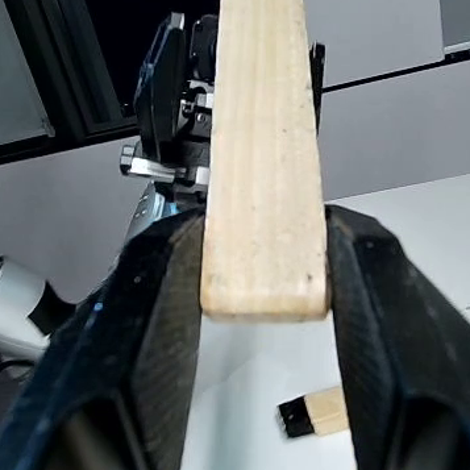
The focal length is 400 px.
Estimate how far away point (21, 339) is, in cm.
32.5
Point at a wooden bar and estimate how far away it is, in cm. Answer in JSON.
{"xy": [265, 217], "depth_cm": 9.3}
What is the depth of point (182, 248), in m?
0.08
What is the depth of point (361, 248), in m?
0.07
